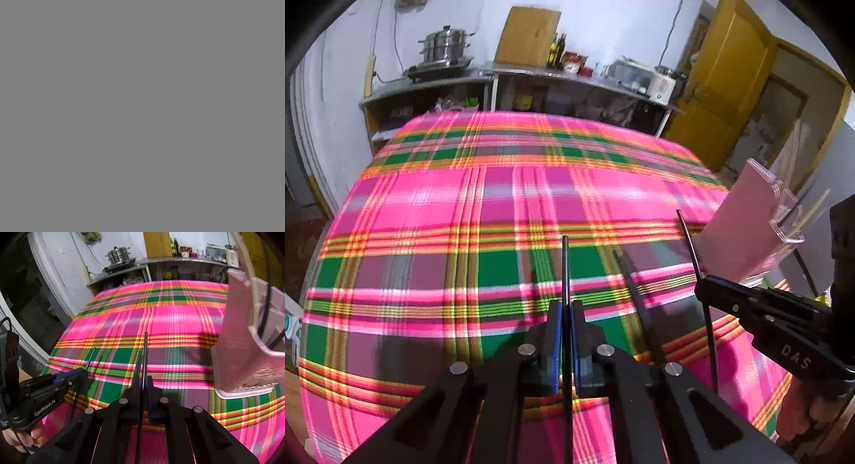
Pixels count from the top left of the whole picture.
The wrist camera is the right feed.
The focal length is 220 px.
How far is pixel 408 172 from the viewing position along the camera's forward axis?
224 millimetres

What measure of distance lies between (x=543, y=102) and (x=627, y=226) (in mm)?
1329

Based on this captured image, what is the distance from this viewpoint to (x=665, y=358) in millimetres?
161

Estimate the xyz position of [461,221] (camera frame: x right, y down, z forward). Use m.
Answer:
(-0.105, -0.028, 0.199)

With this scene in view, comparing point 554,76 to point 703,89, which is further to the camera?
point 703,89

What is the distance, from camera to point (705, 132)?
4.181 feet

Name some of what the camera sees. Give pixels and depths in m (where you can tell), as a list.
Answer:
- thin black chopstick (565, 268): 0.146 m
- stacked pot (446, 44)
- clear compartmented organizer (745, 229)
- plaid tablecloth (463, 214): 0.204 m
- yellow door (723, 90)
- rice cooker (662, 84): 0.892 m

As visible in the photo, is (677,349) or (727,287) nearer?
(727,287)

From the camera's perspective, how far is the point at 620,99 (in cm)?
122.4

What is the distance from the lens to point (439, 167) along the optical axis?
24.3cm

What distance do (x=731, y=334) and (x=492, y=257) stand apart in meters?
0.272

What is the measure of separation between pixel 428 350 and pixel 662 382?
15.1cm

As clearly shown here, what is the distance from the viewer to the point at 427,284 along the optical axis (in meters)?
0.153

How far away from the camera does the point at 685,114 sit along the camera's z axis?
1141mm

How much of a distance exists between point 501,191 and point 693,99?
154.4 cm

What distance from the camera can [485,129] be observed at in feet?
1.094

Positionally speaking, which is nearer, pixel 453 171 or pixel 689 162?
pixel 453 171

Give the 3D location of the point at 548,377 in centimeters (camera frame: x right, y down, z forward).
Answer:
(-0.7, 4.7, 7.1)
